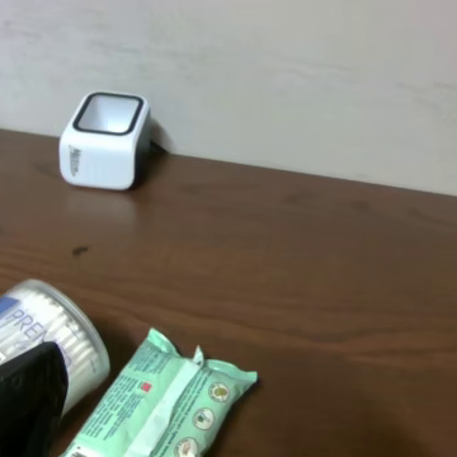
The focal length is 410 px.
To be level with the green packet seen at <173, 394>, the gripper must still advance 0.107 m.
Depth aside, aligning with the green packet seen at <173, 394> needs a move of 0.056 m to the left and 0.119 m down.
